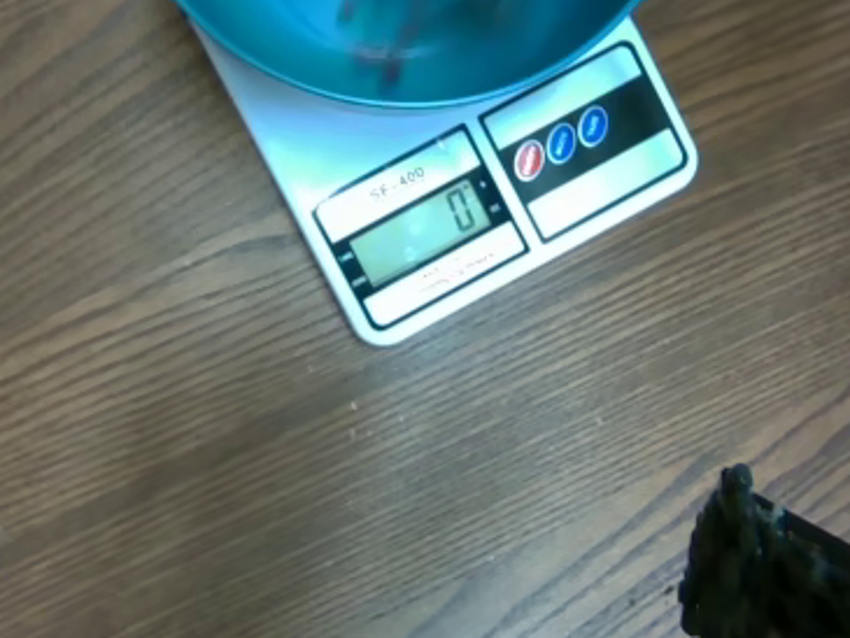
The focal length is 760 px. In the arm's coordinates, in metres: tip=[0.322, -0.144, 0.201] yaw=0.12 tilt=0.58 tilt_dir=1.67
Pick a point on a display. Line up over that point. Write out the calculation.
Display: at (415, 231)
Going straight down, the gripper lands at: (338, 404)
Gap right in the picture ~ 0.029 m
Gap up in the picture ~ 0.066 m
Picture right, in the arm's axes = (cos(yaw), sin(yaw)) = (cos(0.12), sin(0.12)) = (0.993, 0.120)
Picture up, in the arm's axes = (-sin(yaw), cos(yaw)) = (-0.120, 0.993)
Move = gap right * picture right + gap up * picture up = 0.029 * (0.993, 0.120) + 0.066 * (-0.120, 0.993) = (0.021, 0.069) m
New position = tip + move = (0.322, -0.144) + (0.021, 0.069) = (0.343, -0.075) m
Distance to move = sqrt(0.021**2 + 0.069**2) = 0.072 m
Lined up before moving (within 0.02 m)? 0.072 >= 0.02, so no
